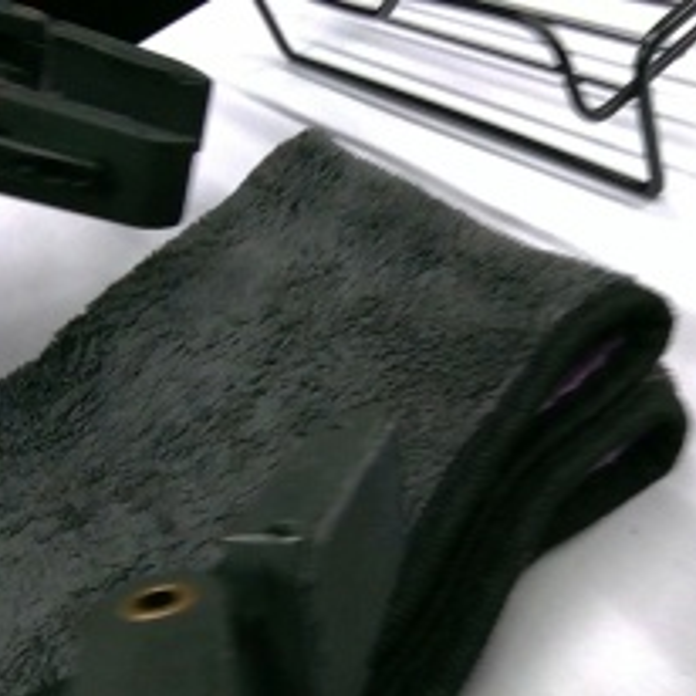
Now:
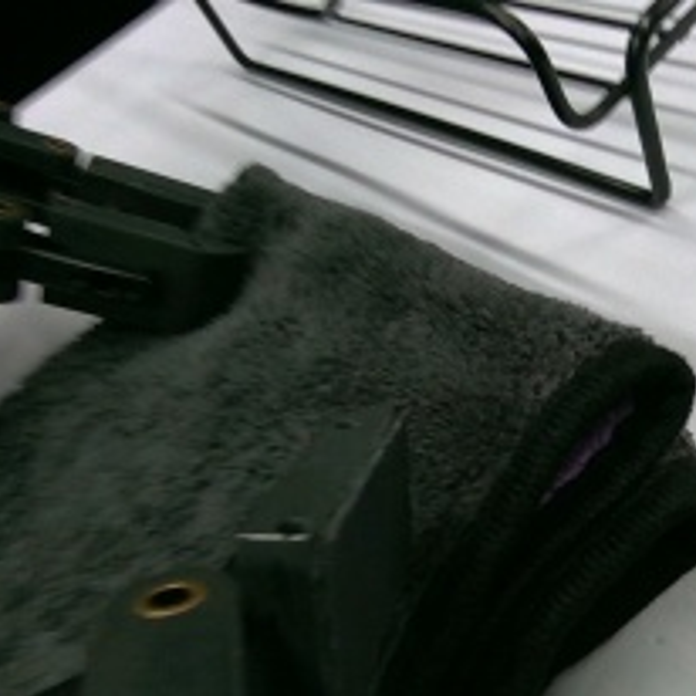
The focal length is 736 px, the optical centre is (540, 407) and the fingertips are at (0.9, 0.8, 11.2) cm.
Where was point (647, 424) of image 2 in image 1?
[632, 351]
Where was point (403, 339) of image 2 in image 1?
[434, 287]
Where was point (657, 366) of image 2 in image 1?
[644, 303]
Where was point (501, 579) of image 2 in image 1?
[508, 466]
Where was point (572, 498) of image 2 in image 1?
[571, 404]
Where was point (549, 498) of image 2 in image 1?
[550, 405]
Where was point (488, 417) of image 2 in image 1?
[505, 343]
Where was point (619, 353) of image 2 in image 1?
[617, 289]
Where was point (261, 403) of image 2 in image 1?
[311, 331]
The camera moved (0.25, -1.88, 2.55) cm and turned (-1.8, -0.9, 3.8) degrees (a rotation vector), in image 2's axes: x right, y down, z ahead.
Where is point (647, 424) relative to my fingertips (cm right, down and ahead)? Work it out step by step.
Match in image 1: (632, 351)
Lens distortion: small
With the camera's turn undone = (632, 351) rotated by (1.8, 0.9, -3.8) degrees = (639, 321)
Shift in y = 321 − 424 = -103 px
Pixels from centre = 321 − 407 = -86 px
Depth = (focal length × move down − pixels from centre × move ahead) / shift = (736 × (-1.88) − (-86) × 2.55) / (-103) = (-1383.68 − (-219.3)) / (-103) = -1164.38 / (-103) = 11.3 cm
Right of the camera = (x − centre x) × depth / focal length = (647 − 540) × 11.3 / 736 = 1.6 cm
Down from the camera = (y − centre y) × depth / focal length = (424 − 407) × 11.3 / 736 = 0.3 cm
From the fingertips = (right, down, depth) − fingertips = (1.6, 0.3, 11.3) − (0.9, 0.8, 11.2) = (0.7, -0.5, 0.1) cm
Between the fingers? yes
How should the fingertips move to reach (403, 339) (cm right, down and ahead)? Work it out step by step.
Match in image 1: (434, 287)
Lens distortion: small
With the camera's turn undone = (434, 287) rotated by (1.8, 0.9, -3.8) degrees = (437, 270)
Shift in y = 270 − 339 = -69 px
Pixels from centre = 270 − 407 = -137 px
Depth = (focal length × move down − pixels from centre × move ahead) / shift = (736 × (-1.88) − (-137) × 2.55) / (-69) = (-1383.68 − (-349.35)) / (-69) = -1034.33 / (-69) = 15.0 cm
Right of the camera = (x − centre x) × depth / focal length = (403 − 540) × 15.0 / 736 = -2.8 cm
Down from the camera = (y − centre y) × depth / focal length = (339 − 407) × 15.0 / 736 = -1.4 cm
From the fingertips = (right, down, depth) − fingertips = (-2.8, -1.4, 15.0) − (0.9, 0.8, 11.2) = (-3.7, -2.2, 3.8) cm
Between the fingers? no
